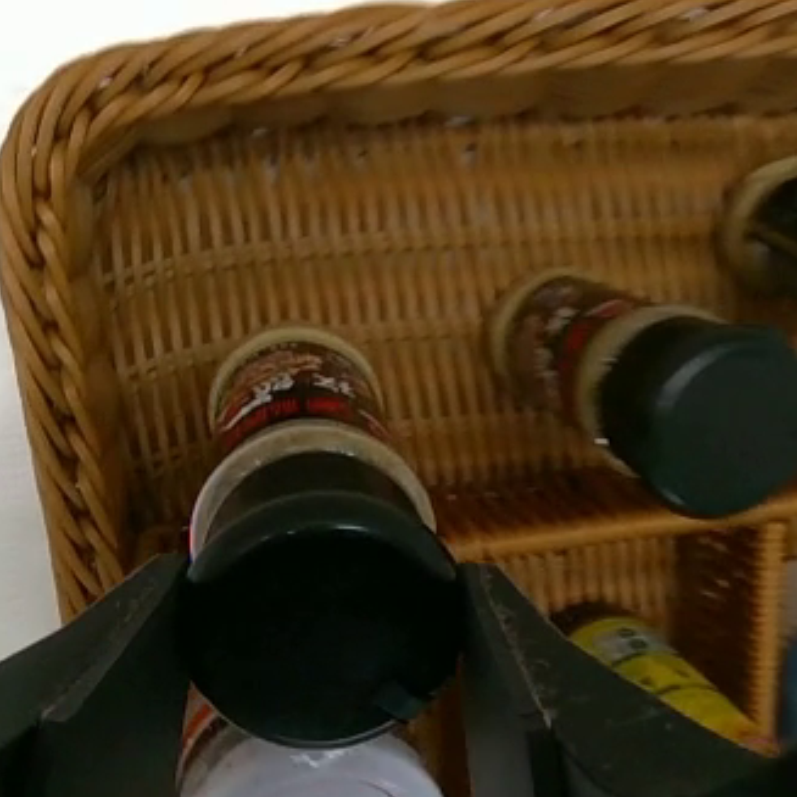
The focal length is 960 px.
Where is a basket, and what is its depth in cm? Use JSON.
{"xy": [359, 171], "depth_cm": 26.7}
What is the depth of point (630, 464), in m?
0.204
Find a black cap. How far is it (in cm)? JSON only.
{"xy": [705, 403], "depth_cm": 18.7}
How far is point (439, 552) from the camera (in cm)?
13.5
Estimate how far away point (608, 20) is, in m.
0.218
